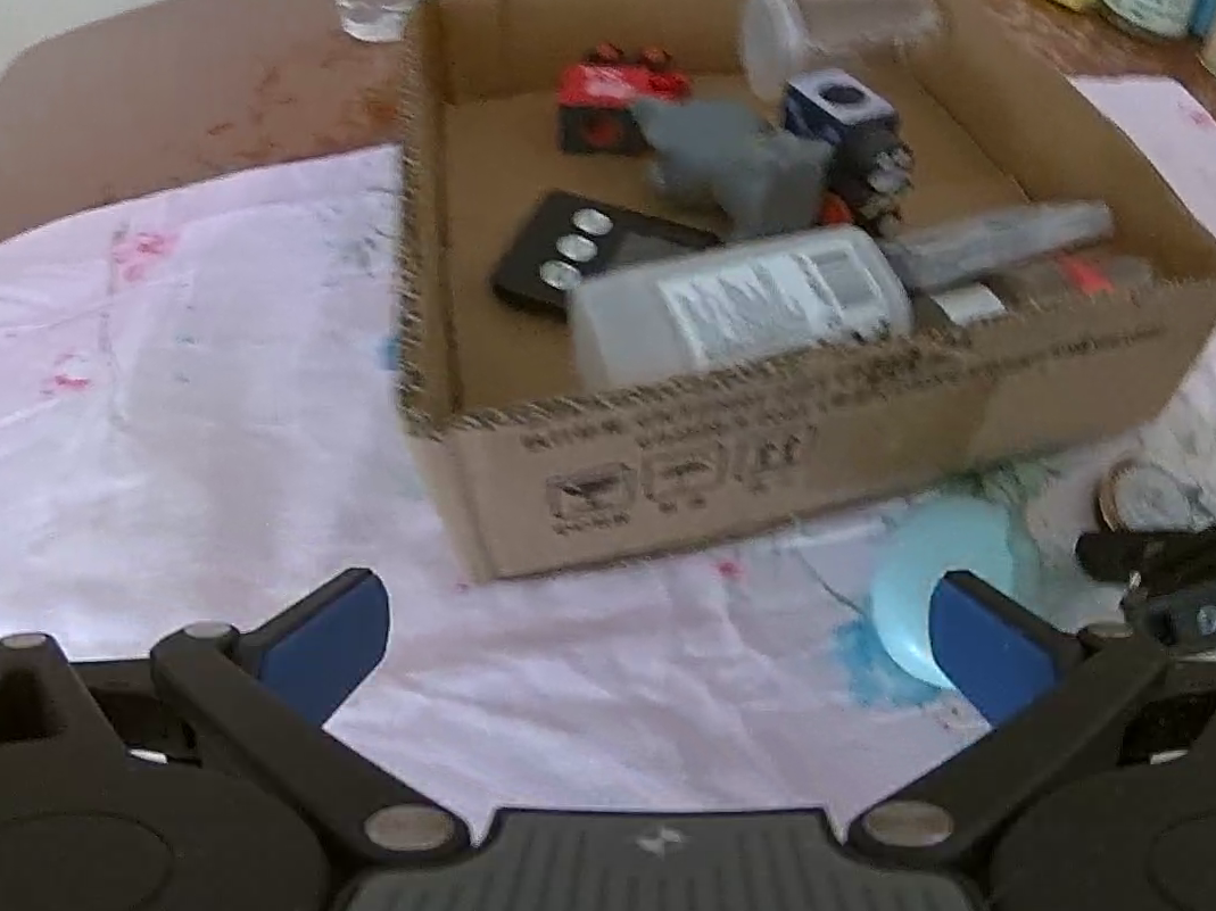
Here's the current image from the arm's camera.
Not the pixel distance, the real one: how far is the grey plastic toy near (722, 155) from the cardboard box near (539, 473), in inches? 5.6 inches
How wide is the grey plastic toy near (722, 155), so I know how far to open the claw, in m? 0.040 meters
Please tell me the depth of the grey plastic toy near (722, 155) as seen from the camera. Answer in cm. 28.6 centimeters
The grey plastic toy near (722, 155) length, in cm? 7.1 centimeters
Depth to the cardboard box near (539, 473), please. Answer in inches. 7.7 inches
